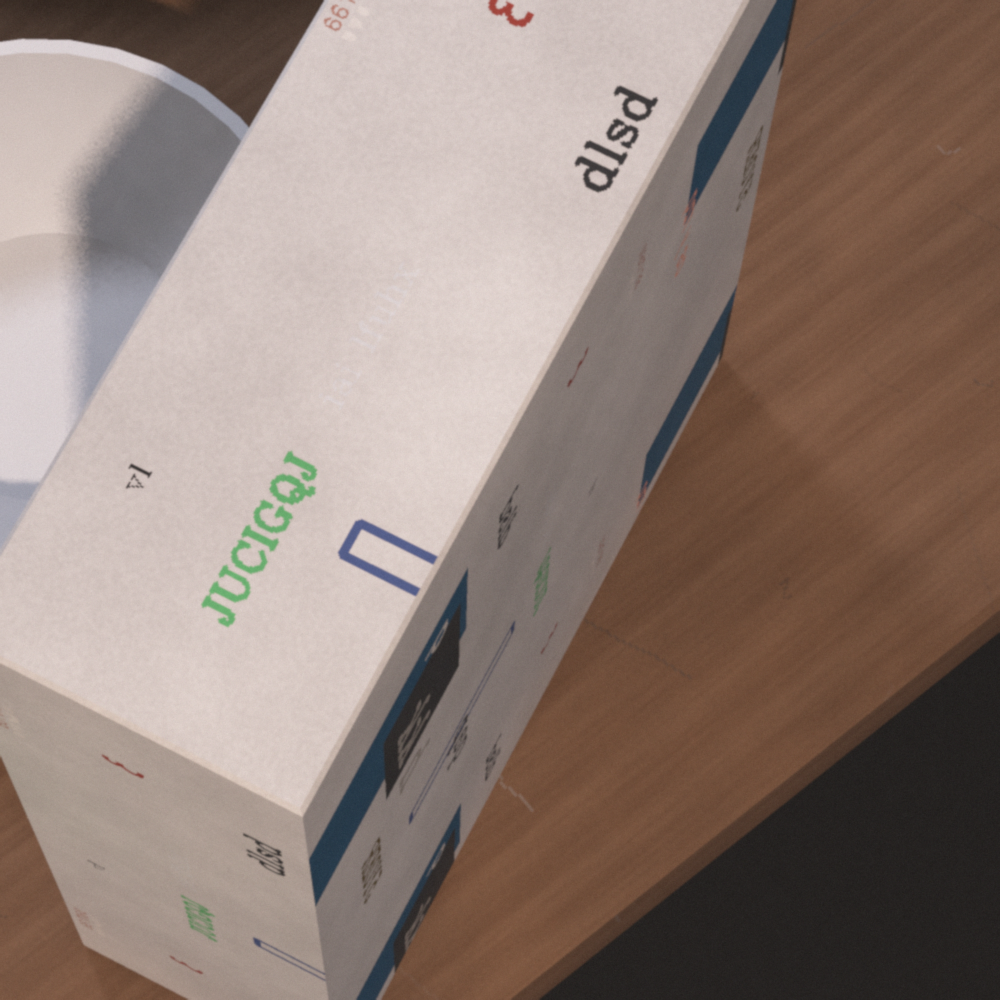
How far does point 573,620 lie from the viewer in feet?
2.342

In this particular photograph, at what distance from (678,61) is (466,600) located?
0.291 ft

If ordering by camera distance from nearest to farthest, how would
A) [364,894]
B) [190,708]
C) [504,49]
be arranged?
[190,708] < [504,49] < [364,894]

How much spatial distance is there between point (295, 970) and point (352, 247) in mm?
146

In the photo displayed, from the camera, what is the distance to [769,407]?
74.6 cm

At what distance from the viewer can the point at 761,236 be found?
29.85 inches

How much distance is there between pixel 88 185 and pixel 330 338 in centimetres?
23.5

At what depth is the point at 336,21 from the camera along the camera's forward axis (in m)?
0.540

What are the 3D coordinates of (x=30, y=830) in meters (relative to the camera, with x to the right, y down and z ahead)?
(-0.093, 0.065, 0.714)

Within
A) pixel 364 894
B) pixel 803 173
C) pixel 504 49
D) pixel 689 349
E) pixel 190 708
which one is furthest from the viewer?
pixel 803 173

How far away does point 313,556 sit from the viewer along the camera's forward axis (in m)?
0.512

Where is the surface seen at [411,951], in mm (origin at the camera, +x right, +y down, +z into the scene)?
(-17, 88, 707)

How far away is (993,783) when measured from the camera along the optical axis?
164.3 centimetres

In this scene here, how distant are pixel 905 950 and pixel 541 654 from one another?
96.1 cm

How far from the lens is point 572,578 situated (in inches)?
26.69

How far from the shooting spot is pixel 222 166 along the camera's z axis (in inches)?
28.71

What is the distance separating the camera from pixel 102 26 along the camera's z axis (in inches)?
30.36

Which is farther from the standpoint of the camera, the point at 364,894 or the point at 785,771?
the point at 785,771

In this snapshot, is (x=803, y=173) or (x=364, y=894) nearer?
(x=364, y=894)

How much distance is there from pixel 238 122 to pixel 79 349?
61 mm

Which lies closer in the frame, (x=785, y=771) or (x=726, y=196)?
(x=726, y=196)

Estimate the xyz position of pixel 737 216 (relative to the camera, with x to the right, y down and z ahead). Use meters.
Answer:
(0.043, -0.052, 0.658)
